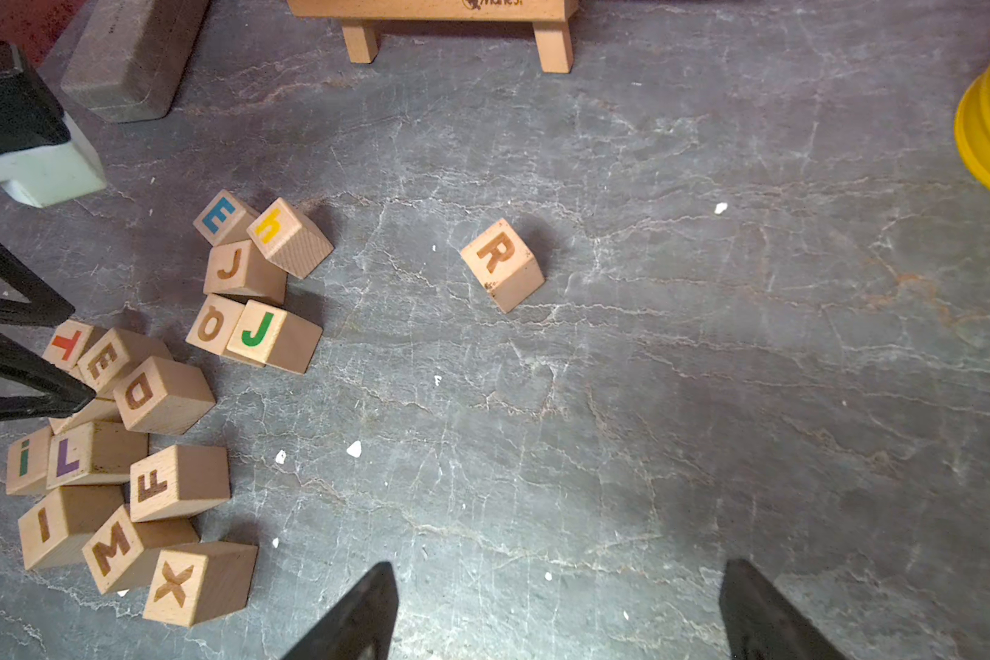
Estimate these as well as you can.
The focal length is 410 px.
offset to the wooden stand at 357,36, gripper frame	Left: 14.6 centimeters; up: 14.9 centimeters; forward: 29.7 centimeters.
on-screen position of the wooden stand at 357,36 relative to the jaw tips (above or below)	Above.
